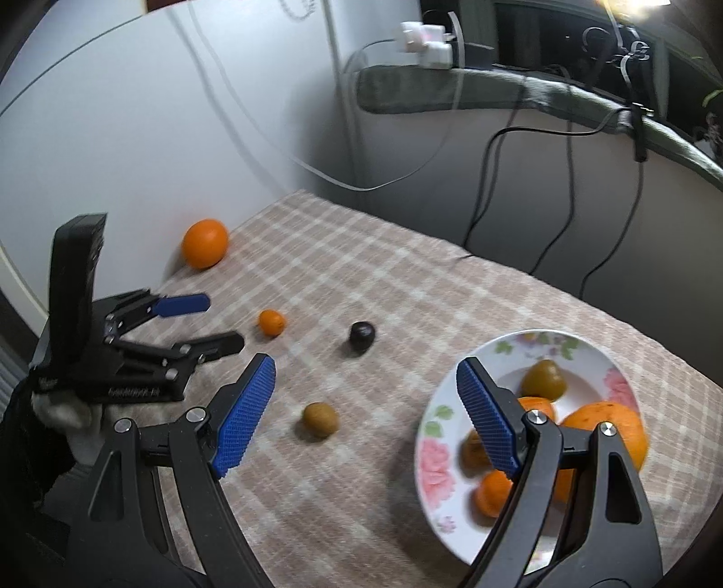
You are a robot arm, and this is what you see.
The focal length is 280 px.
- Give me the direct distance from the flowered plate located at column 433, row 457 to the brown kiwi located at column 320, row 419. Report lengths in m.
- Approximately 0.080 meters
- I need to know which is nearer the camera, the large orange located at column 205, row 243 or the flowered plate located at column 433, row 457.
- The flowered plate
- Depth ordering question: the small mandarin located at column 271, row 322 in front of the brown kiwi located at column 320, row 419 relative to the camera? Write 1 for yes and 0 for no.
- 0
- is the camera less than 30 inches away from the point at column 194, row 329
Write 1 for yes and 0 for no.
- 1
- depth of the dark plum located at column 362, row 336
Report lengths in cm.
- Approximately 22.3 centimeters
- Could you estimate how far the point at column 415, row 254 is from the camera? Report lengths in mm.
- Approximately 307 millimeters
